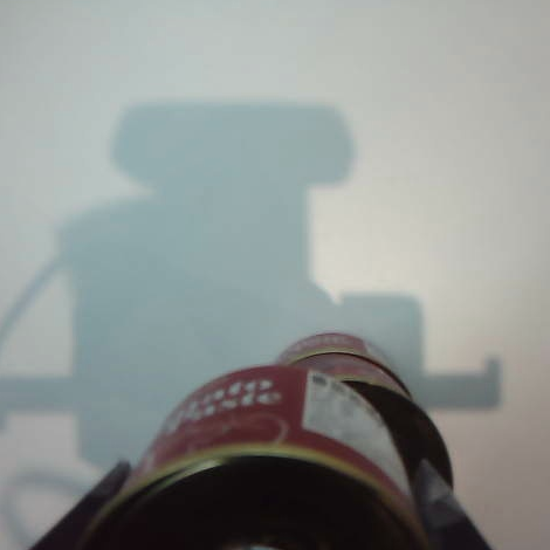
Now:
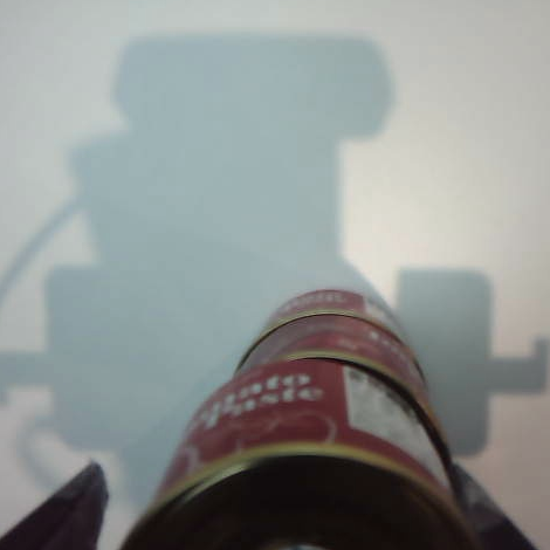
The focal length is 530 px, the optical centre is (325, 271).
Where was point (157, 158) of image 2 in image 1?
[171, 210]
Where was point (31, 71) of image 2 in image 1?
[65, 138]
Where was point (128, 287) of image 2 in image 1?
[142, 319]
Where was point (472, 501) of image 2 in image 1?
on the gripper
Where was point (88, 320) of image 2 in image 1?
[105, 348]
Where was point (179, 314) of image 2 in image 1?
[186, 342]
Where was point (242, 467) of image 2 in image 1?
moved
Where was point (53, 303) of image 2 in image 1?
[74, 334]
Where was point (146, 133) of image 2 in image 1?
[163, 190]
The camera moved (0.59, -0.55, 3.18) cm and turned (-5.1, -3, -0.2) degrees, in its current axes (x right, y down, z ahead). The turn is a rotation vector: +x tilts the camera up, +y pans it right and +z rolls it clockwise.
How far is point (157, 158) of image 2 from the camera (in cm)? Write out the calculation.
Match in image 1: (171, 210)
Lens distortion: small
Without the rotation = (171, 210) rotated by (5.1, 3, 0.2) degrees = (199, 162)
Parallax in x = 199 - 157 = 42 px
Pixels from centre = 199 - 325 = -126 px
Depth = (focal length × move right - pixels from centre × move ahead) / parallax = (530 × 0.59 - (-126) × 3.18) / 42 = (312.7 - (-400.68)) / 42 = 713.38 / 42 = 17.0 cm
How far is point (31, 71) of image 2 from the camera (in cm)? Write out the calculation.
Match in image 1: (65, 138)
Lens distortion: small
Without the rotation = (65, 138) rotated by (5.1, 3, 0.2) degrees = (93, 90)
Parallax in x = 93 - 31 = 62 px
Pixels from centre = 93 - 325 = -232 px
Depth = (focal length × move right - pixels from centre × move ahead) / parallax = (530 × 0.59 - (-232) × 3.18) / 62 = (312.7 - (-737.76)) / 62 = 1050.46 / 62 = 16.9 cm
